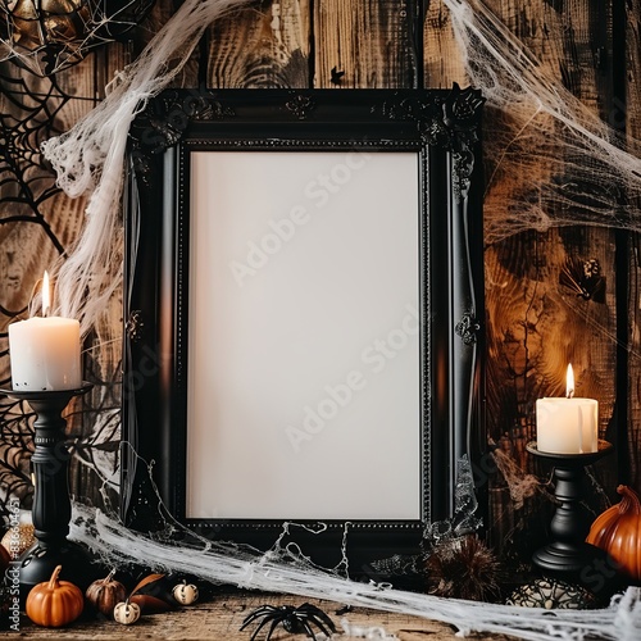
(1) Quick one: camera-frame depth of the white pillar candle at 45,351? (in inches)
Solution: approximately 41.2 in
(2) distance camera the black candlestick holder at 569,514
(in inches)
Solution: approximately 42.1 in
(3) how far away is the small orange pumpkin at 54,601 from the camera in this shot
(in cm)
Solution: approximately 100.4 cm
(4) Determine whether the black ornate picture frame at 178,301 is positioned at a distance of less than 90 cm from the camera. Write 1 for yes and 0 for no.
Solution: 0
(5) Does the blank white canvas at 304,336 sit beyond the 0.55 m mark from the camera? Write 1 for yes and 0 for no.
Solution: 1
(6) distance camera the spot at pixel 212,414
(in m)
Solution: approximately 1.131 m
